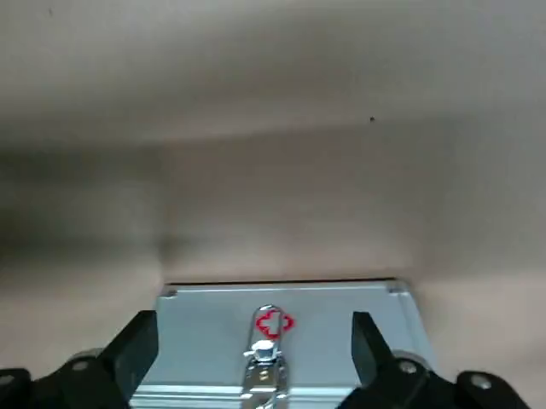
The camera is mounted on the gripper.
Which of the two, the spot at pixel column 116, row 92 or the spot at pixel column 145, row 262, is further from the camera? the spot at pixel column 145, row 262
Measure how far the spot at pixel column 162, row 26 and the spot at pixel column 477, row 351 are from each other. ~43.5 cm
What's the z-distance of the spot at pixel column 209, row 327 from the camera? ~28.7 cm
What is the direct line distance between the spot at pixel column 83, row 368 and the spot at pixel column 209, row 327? ~20.1 cm
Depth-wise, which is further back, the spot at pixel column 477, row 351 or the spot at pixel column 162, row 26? the spot at pixel column 477, row 351
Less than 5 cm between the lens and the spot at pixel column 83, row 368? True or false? false
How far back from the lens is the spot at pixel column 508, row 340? ~35.0 cm
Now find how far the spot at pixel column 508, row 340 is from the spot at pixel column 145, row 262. ~39.0 cm
